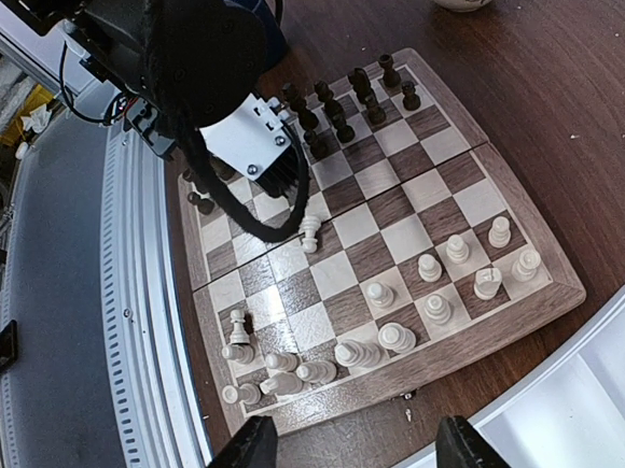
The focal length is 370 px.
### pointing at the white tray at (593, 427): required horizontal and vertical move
Needs 17.1 cm right and 11.4 cm down to point at the white tray.

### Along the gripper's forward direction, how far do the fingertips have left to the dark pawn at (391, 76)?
Approx. 28.5 cm.

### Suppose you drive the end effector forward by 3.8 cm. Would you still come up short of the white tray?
Yes

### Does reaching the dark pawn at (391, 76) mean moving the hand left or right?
Going by the photo, right.

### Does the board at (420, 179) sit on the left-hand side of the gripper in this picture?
No

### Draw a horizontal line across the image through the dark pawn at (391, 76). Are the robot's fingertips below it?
Yes.

